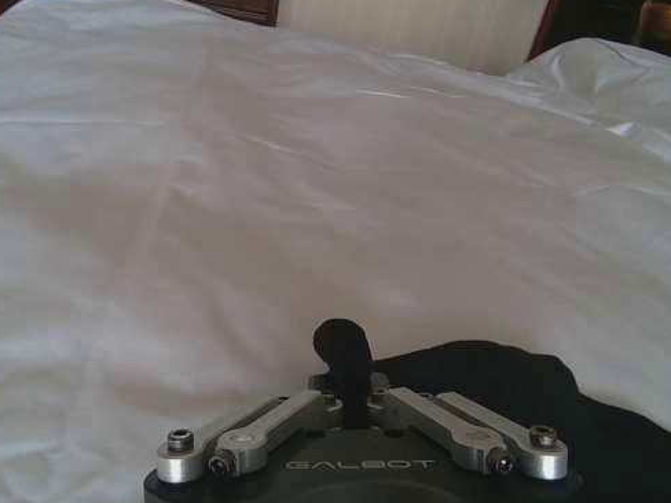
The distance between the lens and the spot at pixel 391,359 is 25.0 cm.
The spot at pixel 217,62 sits 68.6 cm from the camera.
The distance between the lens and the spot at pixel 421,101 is 74.4 cm.
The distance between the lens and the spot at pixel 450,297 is 31.1 cm.
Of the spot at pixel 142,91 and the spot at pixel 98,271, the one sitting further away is the spot at pixel 142,91.
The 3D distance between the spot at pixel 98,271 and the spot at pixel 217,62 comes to 50.4 cm.
